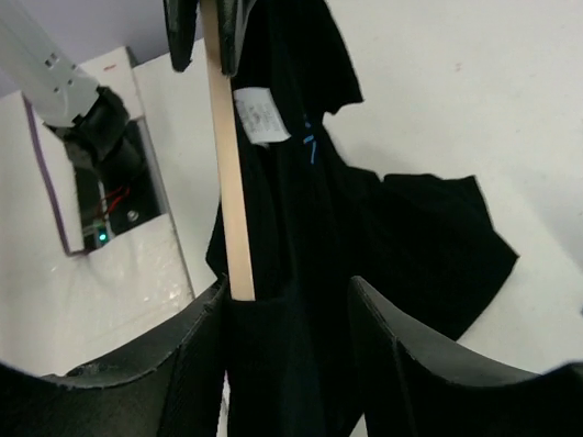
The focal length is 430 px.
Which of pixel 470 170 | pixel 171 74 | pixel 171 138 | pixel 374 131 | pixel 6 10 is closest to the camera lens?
pixel 6 10

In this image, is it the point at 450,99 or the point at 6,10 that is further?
the point at 450,99

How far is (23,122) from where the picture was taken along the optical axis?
73.8cm

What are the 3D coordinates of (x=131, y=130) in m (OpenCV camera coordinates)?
(-0.249, -0.137, 0.673)

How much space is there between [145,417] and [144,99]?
728mm

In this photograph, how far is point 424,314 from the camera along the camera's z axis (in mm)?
443

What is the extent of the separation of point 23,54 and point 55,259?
277mm

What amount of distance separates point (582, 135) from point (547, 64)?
13.1 centimetres

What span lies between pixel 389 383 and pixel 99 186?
2.059 ft

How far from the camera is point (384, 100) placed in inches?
24.43

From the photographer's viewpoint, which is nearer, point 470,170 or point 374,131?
point 470,170

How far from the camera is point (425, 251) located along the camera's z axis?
0.468 m

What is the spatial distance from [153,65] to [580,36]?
0.674 metres

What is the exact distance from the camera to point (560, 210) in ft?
1.605

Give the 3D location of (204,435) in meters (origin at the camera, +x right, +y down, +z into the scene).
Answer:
(-0.022, 0.054, 0.106)

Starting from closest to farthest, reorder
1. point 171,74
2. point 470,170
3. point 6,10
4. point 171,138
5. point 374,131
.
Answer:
1. point 6,10
2. point 470,170
3. point 374,131
4. point 171,138
5. point 171,74

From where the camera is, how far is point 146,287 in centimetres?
53.5

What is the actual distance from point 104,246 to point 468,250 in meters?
0.455

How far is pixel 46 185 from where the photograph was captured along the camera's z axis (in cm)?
64.7

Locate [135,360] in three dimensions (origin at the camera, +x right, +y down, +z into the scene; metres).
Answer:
(-0.029, 0.026, 0.079)

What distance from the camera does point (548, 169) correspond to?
1.699 ft

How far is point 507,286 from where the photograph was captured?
18.07 inches
